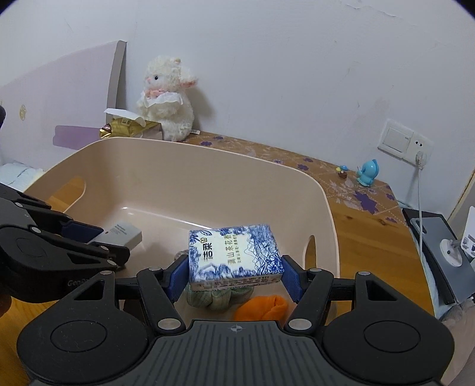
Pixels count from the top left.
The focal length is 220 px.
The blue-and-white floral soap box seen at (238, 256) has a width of 5.6 cm.
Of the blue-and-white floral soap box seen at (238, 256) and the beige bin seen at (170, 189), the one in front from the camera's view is the blue-and-white floral soap box.
